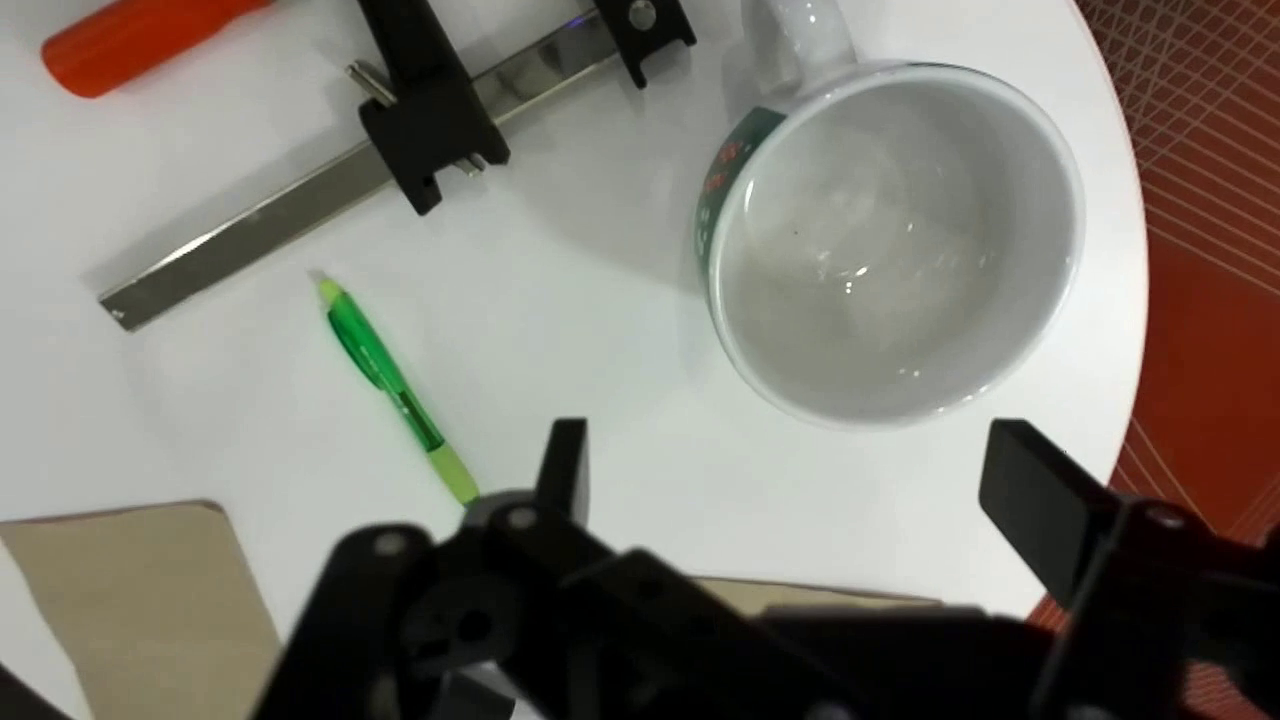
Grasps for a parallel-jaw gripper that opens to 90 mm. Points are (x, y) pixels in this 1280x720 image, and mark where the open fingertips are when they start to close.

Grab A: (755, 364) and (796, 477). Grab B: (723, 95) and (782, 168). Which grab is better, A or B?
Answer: B

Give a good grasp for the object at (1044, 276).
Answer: [[719, 419], [792, 276]]

